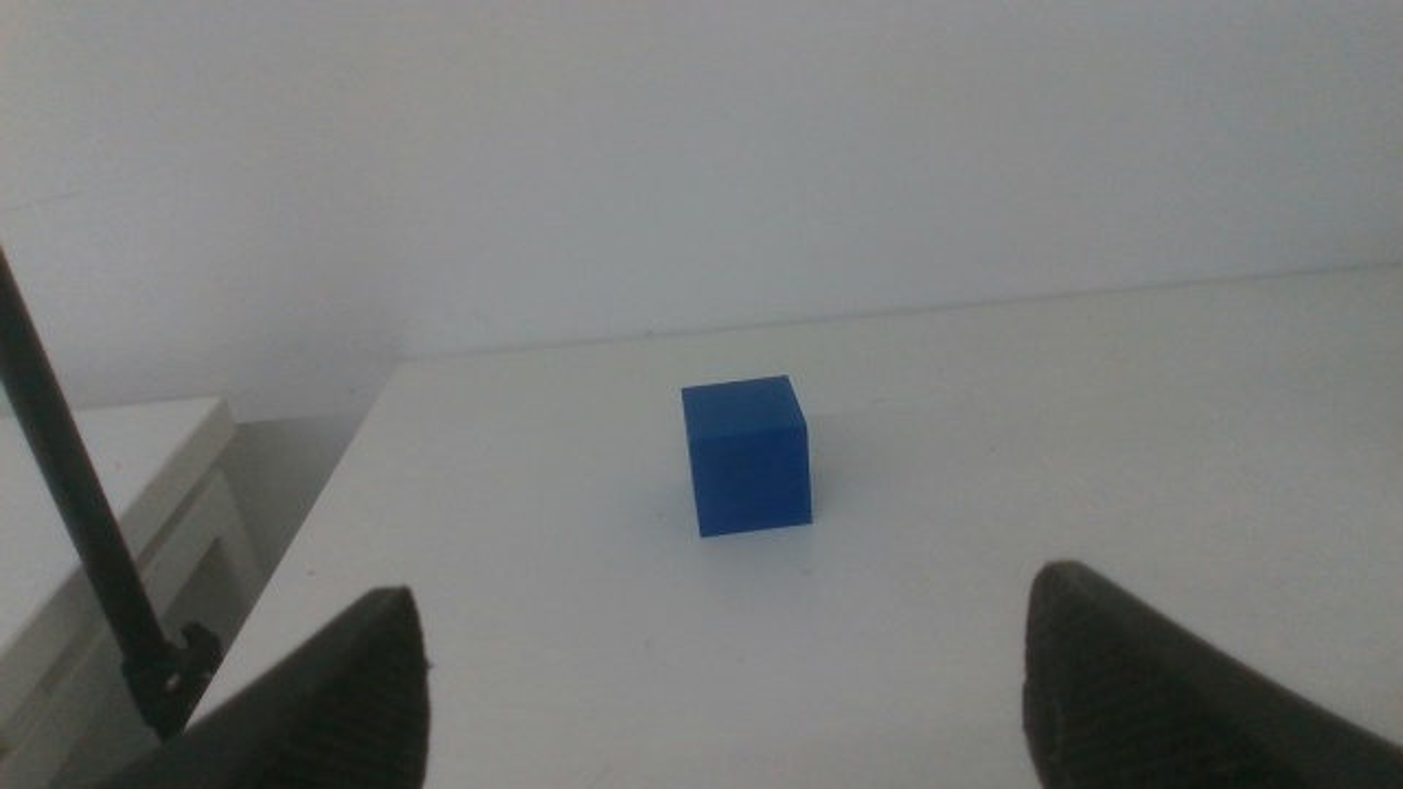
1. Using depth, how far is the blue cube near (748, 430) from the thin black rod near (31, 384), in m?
0.28 m
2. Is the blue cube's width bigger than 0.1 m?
nope
